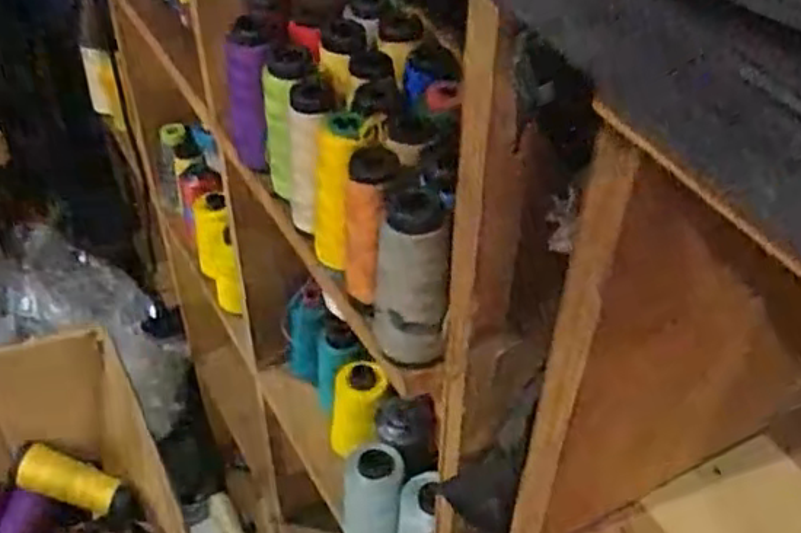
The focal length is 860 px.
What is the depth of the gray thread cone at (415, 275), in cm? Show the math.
Opposite edges: (421, 183), (405, 367)
Actual size ≈ 10.7 cm
Apparent size = sqrt((421 - 405)^2 + (367 - 183)^2) = 185 px
Depth = focal length * actual size / apparent size = 860 * 10.7 / 185 = 49.7 cm
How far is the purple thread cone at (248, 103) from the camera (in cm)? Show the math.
Opposite edges: (245, 14), (245, 166)
Actual size ≈ 11.0 cm
Apparent size = 166 - 14 = 152 px
Depth = focal length * actual size / apparent size = 860 * 11.0 / 152 = 62.2 cm
